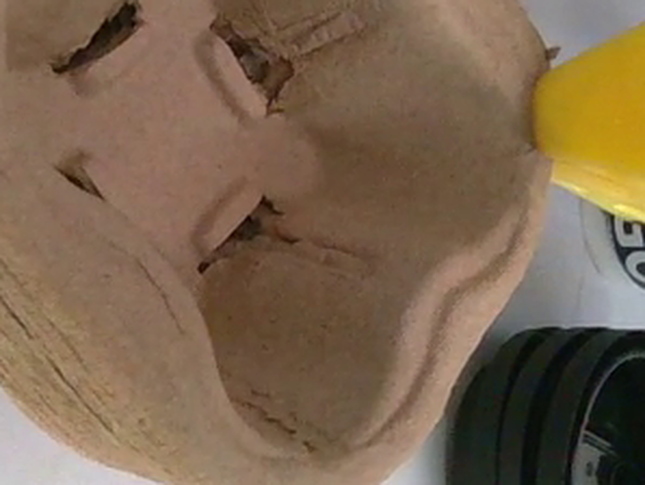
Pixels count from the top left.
1. When you look at this photo, can you tell me which of the two, pixel [542, 451] or pixel [455, 141], is positioned farther away from the camera that took it?
A. pixel [542, 451] B. pixel [455, 141]
A
2. If I drew a straight line from pixel [301, 475] to pixel [431, 81], how long would it be?
A. 1.7 inches B. 3.0 inches
B
3. Assess if pixel [301, 475] is at a larger distance from the camera than pixel [3, 256].
A. Yes B. No
A
4. Need depth of pixel [182, 315] from the camera.
A. 4.5 inches B. 7.8 inches
A
5. Compute the norm of the vector from pixel [182, 315] to pixel [440, 130].
A. 4.9 inches B. 2.9 inches
B
6. What's the depth of pixel [440, 130] in this frame?
A. 10.5 inches B. 16.7 inches C. 6.6 inches D. 26.7 inches
C
